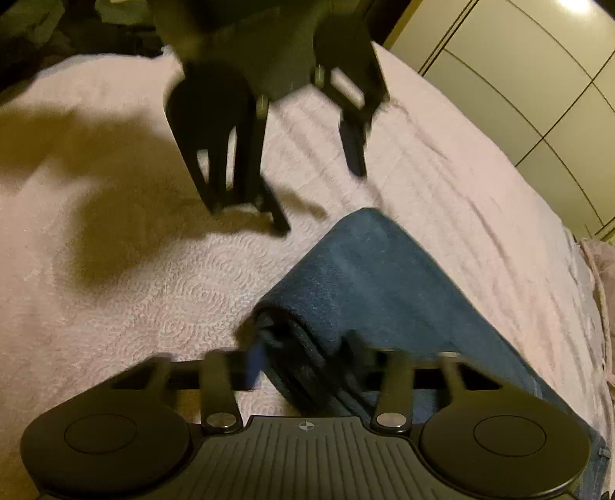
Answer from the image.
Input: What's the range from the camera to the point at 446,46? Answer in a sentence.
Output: From where the picture was taken, the point at 446,46 is about 125.4 cm away.
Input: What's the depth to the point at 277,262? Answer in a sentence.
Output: The camera is separated from the point at 277,262 by 19.6 cm.
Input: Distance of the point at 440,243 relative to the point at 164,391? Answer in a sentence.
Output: The distance separating the point at 164,391 and the point at 440,243 is roughly 30.7 cm.
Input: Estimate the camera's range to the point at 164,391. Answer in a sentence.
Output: The camera sees the point at 164,391 at a depth of 6.3 cm.
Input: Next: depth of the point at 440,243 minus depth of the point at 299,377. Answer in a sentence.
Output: The offset in depth of the point at 440,243 relative to the point at 299,377 is 16.9 cm.
